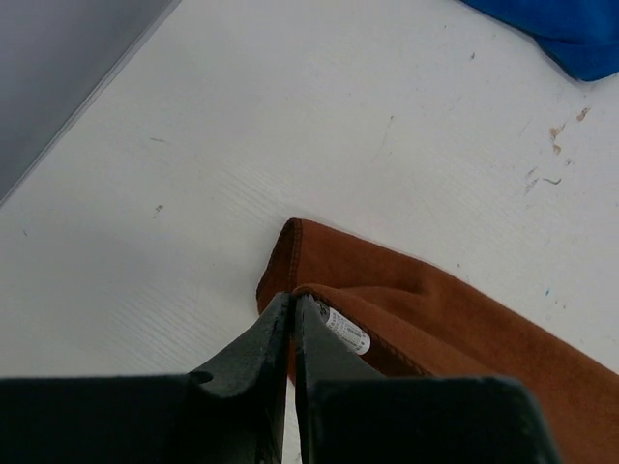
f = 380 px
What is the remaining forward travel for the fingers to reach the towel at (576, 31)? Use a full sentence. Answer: Counting only the direction the gripper points, the towel at (576, 31) is ahead of the jaw tips by 23.9cm.
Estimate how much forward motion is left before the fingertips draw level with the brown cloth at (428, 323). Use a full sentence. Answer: Depth-wise, along the approach, the brown cloth lies in front of the fingers by 4.6cm.
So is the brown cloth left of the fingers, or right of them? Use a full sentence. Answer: Relative to the gripper, the brown cloth is on the right.
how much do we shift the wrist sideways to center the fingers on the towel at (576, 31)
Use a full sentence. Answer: Measured sideways from the fingers, the position of the towel at (576, 31) is 21.9cm right.
